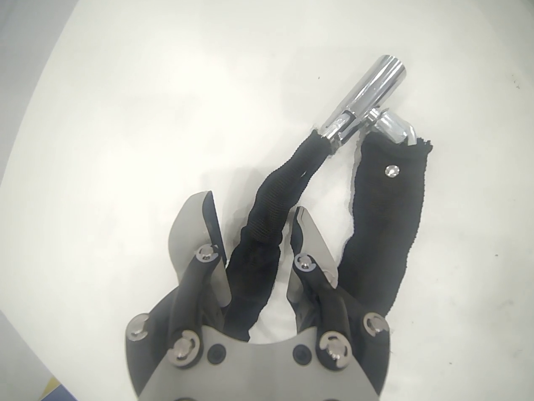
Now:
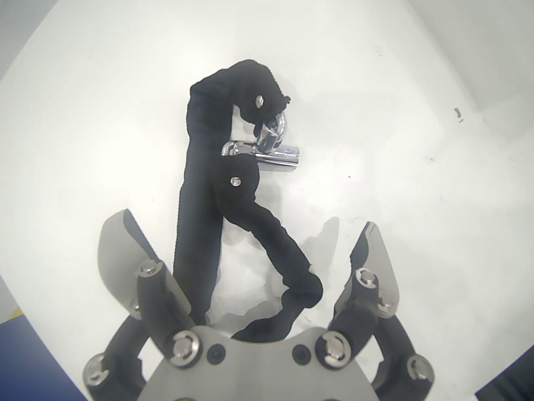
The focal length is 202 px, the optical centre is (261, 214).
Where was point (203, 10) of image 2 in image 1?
[251, 44]
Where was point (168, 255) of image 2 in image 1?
hidden
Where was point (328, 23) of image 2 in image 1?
[441, 41]
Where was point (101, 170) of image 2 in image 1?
[155, 276]
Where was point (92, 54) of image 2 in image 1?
[108, 129]
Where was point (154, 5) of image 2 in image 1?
[177, 47]
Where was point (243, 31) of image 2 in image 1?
[319, 69]
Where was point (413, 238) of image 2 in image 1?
out of view
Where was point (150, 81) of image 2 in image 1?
[197, 158]
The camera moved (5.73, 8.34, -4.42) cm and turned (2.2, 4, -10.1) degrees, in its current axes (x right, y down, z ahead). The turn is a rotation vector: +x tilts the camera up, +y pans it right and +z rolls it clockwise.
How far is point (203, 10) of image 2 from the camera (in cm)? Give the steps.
In image 1: (251, 44)
Lens distortion: too large to triangulate
Estimated depth ≈ 17.2 cm
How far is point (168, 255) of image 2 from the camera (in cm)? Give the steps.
In image 1: hidden, so can't triangulate
Estimated depth ≈ 19.4 cm
